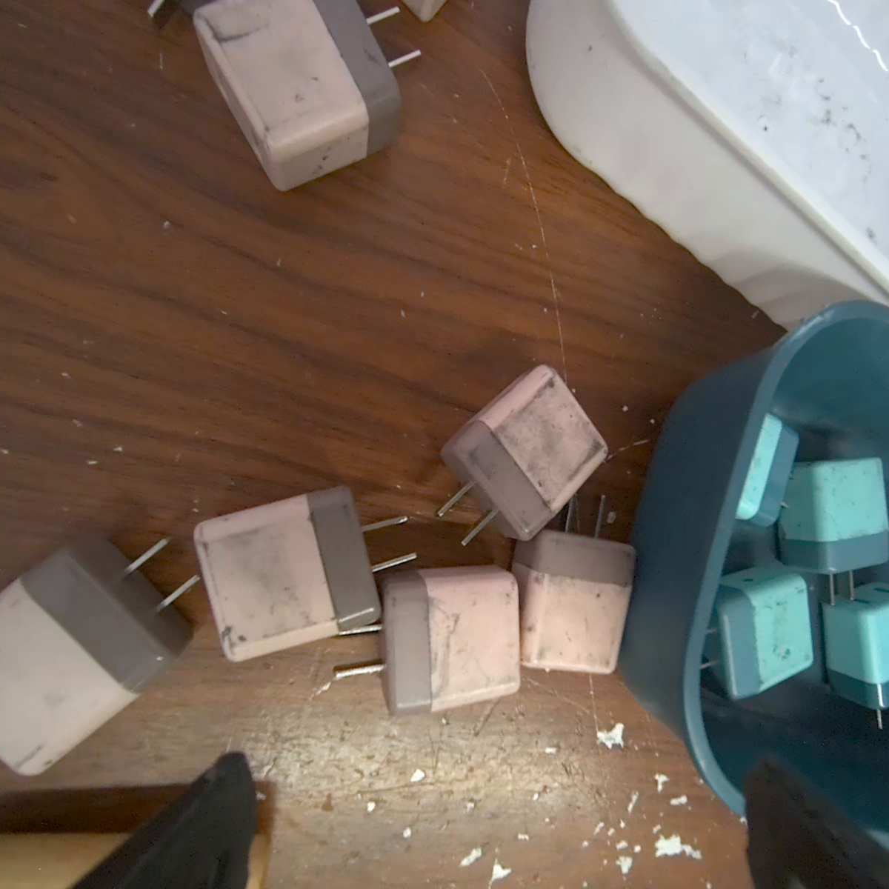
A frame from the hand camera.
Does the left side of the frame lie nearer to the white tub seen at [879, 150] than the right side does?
no
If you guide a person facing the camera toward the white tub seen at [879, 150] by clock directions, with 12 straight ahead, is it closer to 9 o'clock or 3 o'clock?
9 o'clock
